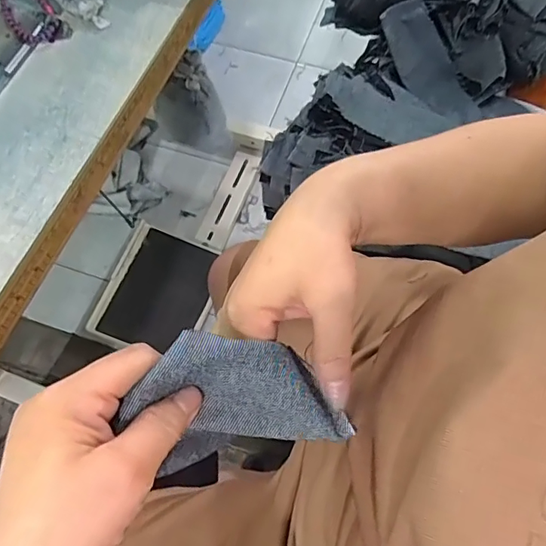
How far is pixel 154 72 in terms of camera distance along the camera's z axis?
0.454 metres

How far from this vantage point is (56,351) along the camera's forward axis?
1.078 metres

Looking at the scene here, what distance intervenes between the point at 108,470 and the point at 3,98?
373 mm

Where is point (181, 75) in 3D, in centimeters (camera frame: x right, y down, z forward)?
(-12.8, -27.5, 68.3)

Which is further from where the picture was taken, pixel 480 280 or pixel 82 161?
pixel 82 161

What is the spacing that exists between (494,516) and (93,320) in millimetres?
922

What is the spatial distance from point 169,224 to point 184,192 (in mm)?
96

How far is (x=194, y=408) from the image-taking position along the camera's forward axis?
23.9 centimetres

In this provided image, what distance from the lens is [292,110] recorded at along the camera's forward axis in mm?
1326

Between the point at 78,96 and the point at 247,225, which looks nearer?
the point at 78,96

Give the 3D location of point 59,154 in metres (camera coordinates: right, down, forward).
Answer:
(-0.176, -0.098, 0.405)

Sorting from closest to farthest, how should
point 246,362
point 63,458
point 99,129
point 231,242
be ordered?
point 63,458 → point 246,362 → point 99,129 → point 231,242

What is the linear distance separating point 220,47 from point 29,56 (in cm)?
112.0

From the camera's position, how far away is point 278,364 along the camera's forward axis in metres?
0.251

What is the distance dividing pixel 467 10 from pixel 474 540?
0.637 metres

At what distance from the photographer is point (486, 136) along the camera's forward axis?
0.321 meters

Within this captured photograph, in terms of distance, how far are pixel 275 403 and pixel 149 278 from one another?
2.702 ft

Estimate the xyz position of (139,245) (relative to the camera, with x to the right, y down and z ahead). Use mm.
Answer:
(-289, -60, 1064)

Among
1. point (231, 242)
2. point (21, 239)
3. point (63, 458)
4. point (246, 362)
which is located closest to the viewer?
point (63, 458)

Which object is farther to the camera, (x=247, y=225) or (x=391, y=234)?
(x=247, y=225)

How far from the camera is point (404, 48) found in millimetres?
645

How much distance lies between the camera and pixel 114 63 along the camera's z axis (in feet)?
1.452

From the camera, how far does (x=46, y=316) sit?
111.0 cm
